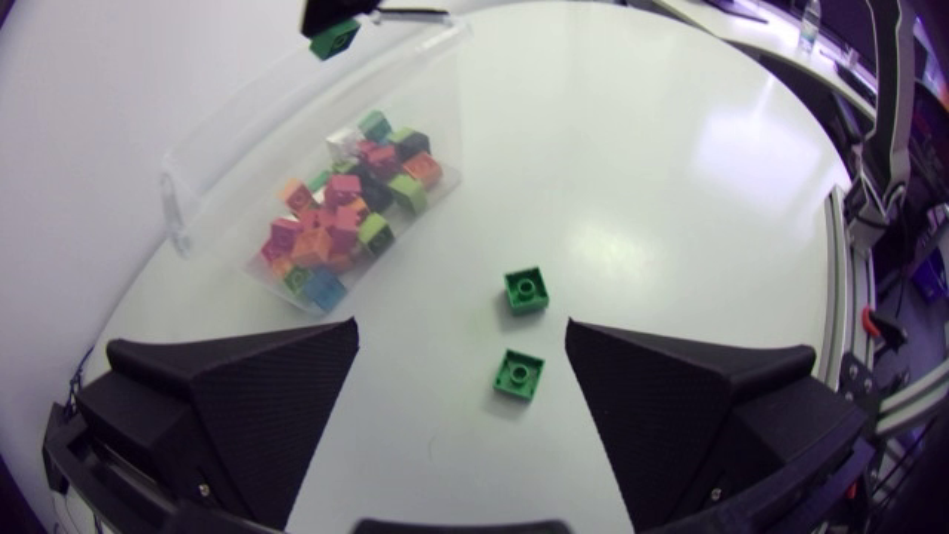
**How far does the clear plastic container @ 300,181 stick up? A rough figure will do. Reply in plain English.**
It's 18 centimeters tall.

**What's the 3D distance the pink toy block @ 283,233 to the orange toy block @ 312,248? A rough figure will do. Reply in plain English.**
Somewhere around 4 centimeters.

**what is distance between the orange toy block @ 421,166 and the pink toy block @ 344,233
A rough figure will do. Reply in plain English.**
About 10 centimeters apart.

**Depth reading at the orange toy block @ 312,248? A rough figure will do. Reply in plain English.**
Depth: 25 centimeters.

